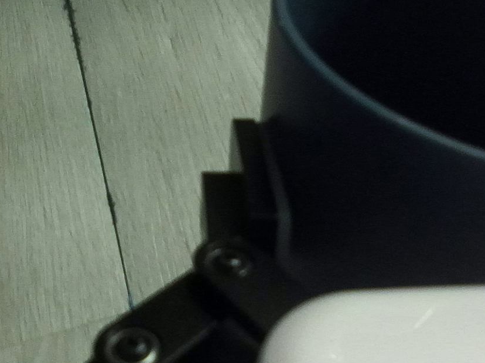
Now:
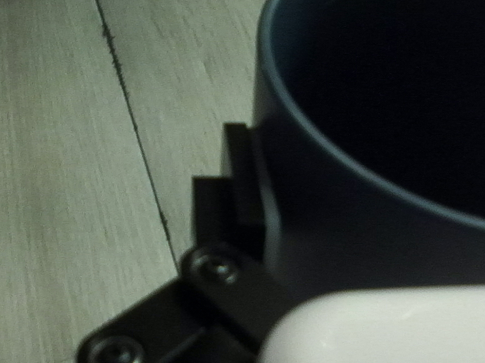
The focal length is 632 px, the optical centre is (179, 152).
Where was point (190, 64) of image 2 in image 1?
[155, 39]
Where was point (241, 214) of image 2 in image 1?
on the gripper
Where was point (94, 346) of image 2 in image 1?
on the gripper
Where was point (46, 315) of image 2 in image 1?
out of view
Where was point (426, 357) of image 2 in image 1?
on the gripper
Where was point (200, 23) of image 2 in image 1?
out of view
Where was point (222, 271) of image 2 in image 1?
on the gripper
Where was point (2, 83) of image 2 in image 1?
out of view
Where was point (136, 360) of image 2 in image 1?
on the gripper
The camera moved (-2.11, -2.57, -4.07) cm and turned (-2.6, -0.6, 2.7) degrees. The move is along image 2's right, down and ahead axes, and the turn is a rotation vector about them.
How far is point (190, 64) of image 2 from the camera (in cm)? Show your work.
In image 1: (155, 39)
Lens distortion: small
With the camera's turn undone = (155, 39) rotated by (2.6, 0.6, -2.7) degrees = (155, 10)
Disparity in y = 10 − 64 = -54 px
Pixels from centre = 10 − 152 = -142 px
Depth = (focal length × move down − pixels from centre × move ahead) ÷ disparity = (632 × (-2.57) − (-142) × (-4.07)) ÷ (-54) = (-1624.24 − 577.94) ÷ (-54) = -2202.18 ÷ (-54) = 40.8 cm
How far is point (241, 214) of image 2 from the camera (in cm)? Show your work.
In image 1: it moves with the camera, so can't triangulate
Estimated depth ≈ 11.3 cm
